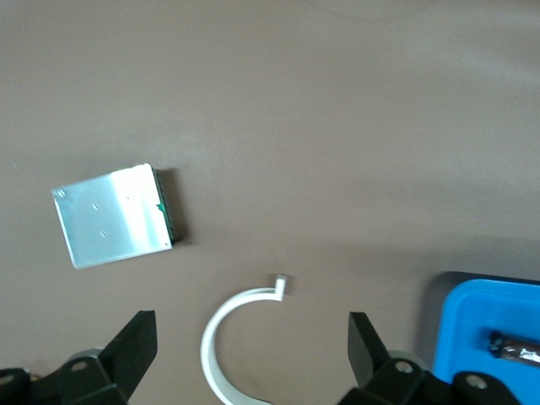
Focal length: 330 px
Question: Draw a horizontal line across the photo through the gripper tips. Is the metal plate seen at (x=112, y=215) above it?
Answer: yes

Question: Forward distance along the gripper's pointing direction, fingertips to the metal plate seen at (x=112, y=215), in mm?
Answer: 218

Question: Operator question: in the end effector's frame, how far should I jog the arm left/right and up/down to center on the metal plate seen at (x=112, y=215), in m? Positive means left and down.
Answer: [0.176, -0.032]

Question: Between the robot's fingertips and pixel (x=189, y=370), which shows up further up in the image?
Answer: the robot's fingertips

